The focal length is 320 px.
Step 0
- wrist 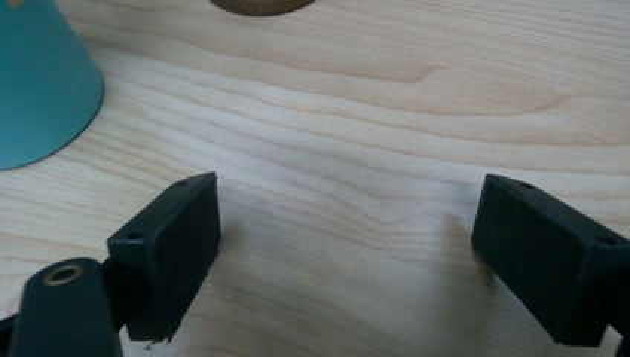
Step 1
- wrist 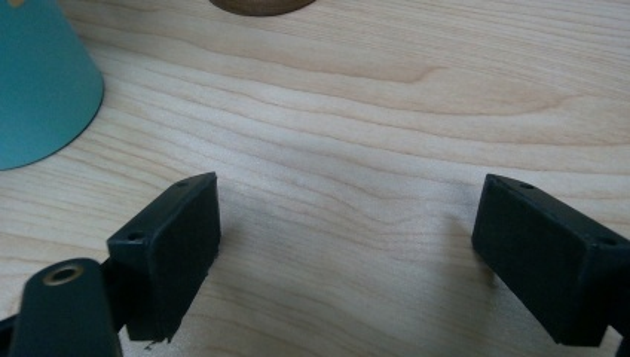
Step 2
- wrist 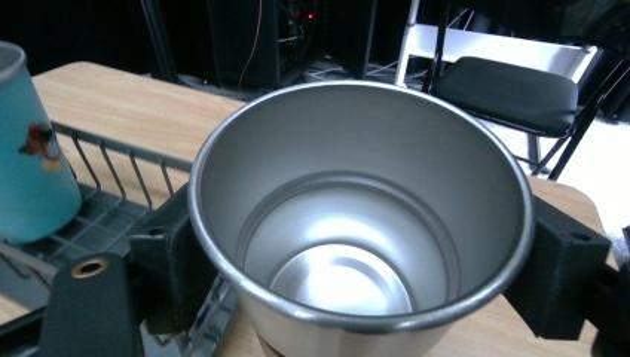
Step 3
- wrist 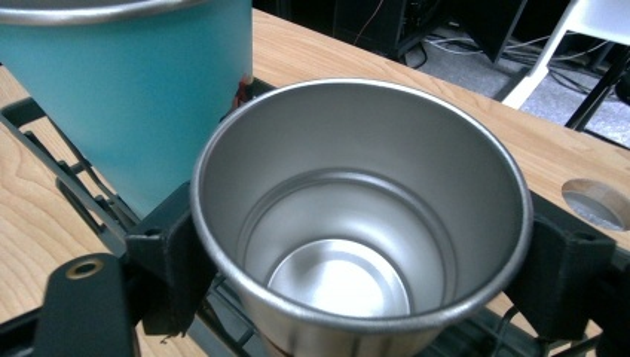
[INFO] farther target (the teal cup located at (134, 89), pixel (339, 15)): pixel (339, 15)
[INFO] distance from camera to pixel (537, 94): 1.433 m
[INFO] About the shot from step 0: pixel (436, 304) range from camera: 0.093 m
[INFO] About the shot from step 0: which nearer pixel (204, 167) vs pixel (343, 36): pixel (204, 167)
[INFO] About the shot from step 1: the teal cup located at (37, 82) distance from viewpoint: 0.102 m
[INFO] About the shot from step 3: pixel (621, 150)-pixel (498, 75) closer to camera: pixel (621, 150)
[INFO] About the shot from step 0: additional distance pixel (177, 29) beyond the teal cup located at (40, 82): 0.044 m
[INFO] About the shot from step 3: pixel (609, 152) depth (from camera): 0.280 m
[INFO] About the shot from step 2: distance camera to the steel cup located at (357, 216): 0.124 m
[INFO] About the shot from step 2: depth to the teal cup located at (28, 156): 0.195 m
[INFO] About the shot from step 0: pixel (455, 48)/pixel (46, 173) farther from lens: pixel (455, 48)
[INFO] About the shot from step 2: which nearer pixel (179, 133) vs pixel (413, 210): pixel (413, 210)
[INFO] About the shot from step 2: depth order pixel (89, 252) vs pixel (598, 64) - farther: pixel (598, 64)
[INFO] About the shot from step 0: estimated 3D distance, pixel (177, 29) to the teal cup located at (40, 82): 0.063 m
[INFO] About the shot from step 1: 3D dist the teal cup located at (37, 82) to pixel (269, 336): 0.107 m
